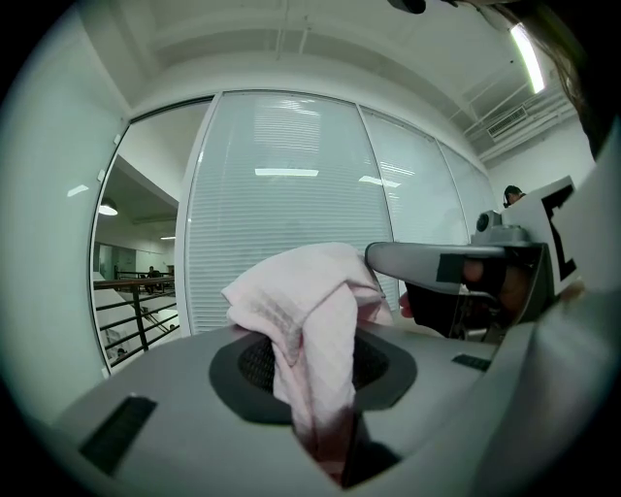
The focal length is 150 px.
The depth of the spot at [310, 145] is 76 centimeters.
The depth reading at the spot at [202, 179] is 60 centimeters.
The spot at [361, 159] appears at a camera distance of 83 centimeters.
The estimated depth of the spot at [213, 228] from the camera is 60 centimeters.
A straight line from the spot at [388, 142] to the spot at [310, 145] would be 69 centimeters long.
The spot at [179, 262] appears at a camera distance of 53 centimeters.
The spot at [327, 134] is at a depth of 80 centimeters.
